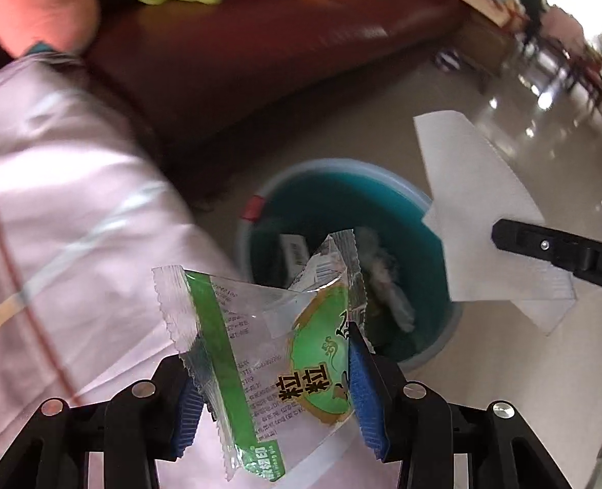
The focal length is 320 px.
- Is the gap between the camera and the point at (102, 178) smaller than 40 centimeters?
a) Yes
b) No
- a
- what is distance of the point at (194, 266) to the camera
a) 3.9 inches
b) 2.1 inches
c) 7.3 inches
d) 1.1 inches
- c
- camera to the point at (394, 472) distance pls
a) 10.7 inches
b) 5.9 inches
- b
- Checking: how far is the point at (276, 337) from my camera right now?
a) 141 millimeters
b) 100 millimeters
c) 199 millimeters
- b
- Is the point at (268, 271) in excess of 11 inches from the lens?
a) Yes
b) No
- a
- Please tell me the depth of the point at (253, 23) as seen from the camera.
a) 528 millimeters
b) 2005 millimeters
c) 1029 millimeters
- a
